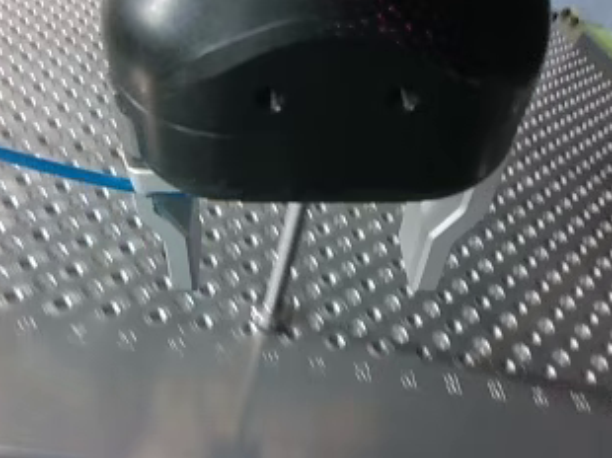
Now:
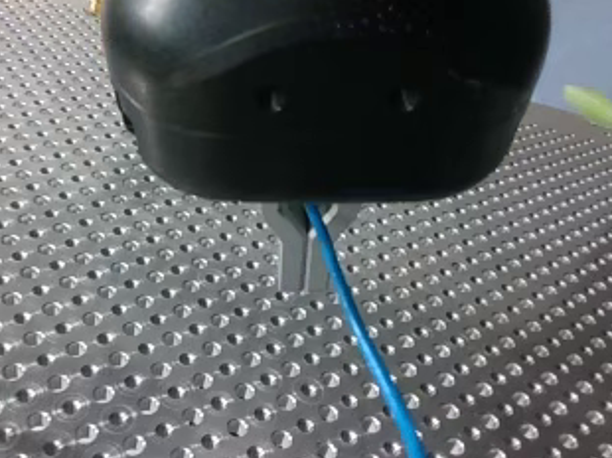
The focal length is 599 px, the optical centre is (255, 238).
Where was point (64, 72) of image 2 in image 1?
out of view
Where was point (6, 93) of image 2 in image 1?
out of view
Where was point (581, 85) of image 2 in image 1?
out of view
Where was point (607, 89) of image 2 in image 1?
out of view
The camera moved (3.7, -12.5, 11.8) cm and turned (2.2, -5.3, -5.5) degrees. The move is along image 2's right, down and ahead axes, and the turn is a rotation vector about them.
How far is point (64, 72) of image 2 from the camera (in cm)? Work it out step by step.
In image 1: out of view, so can't triangulate
Estimated depth ≈ 49.2 cm
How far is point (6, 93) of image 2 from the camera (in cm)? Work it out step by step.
In image 1: out of view, so can't triangulate
Estimated depth ≈ 44.7 cm
